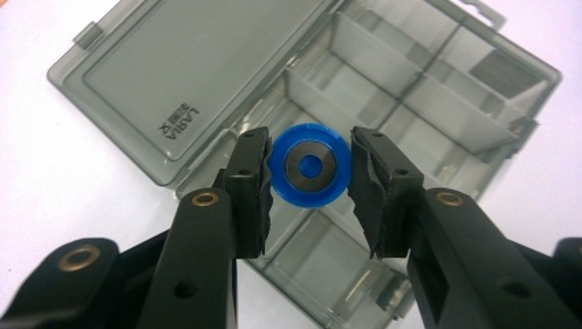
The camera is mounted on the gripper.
distance from the surface at (453, 136) to the dark hub at (309, 165)?
5.9 inches.
Give me the depth of the dark hub at (309, 165).
3.8 inches.
Need depth of the surface at (453, 136) from the camera.
8.0 inches.
How far back from the lens is the surface at (162, 103)?
8.1 inches.
I'd like the distance from the camera to the surface at (540, 187).
7.9 inches.
How much distance separates the camera from the surface at (28, 113)?
8.5 inches.
Quick one: depth of the surface at (47, 252)?
7.7 inches.
The surface at (147, 162) is less than 20 inches from camera, true? Reply YES or NO.
YES.
